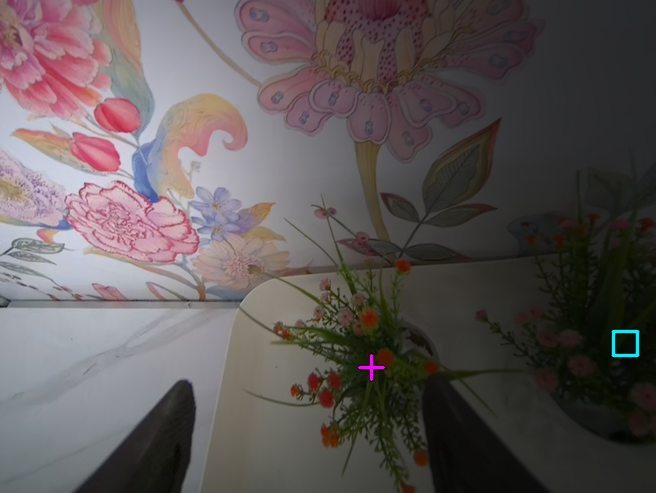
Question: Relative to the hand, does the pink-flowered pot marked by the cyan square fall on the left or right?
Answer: right

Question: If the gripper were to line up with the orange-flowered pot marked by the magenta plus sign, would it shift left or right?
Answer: right

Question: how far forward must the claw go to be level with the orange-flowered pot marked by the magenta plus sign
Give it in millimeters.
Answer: ~74 millimetres

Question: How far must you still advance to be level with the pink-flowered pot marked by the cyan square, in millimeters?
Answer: ~67 millimetres

